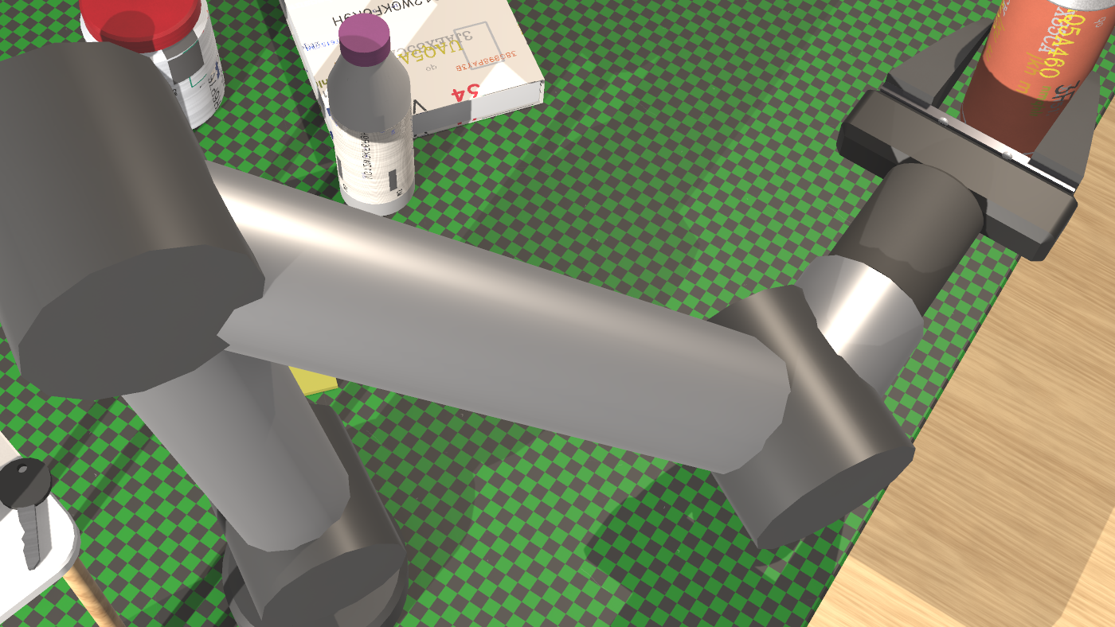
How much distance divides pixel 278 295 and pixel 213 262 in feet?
0.12

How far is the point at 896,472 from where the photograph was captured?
0.62 meters

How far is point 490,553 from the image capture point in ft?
2.80

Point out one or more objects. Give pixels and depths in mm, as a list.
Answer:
- key (26, 500): 578 mm

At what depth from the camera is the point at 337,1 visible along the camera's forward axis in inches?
40.16

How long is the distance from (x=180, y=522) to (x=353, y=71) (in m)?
0.29

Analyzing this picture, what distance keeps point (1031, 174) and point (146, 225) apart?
1.386ft

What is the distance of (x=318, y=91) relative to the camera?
39.26 inches

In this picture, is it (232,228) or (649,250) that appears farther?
(649,250)

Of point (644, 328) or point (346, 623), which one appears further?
point (346, 623)

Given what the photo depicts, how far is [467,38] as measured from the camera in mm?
1010

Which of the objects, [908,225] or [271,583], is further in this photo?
[271,583]

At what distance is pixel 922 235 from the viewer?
640mm

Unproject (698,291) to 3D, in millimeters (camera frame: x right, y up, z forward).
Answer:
(94, 15, 951)

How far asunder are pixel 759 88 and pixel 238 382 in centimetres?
59.6

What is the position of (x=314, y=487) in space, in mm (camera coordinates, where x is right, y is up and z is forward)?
(-112, -80, 656)

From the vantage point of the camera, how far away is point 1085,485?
64.13 inches

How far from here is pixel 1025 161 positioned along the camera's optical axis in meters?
0.67
